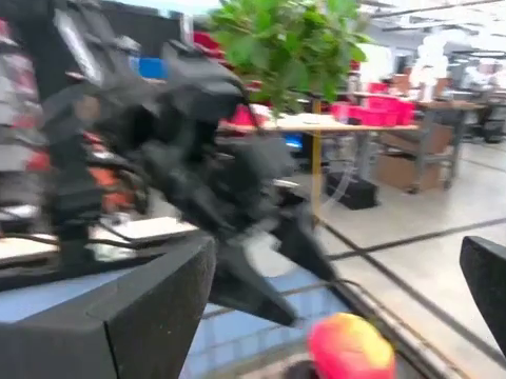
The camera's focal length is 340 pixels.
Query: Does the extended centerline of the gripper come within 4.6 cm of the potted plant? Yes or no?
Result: no
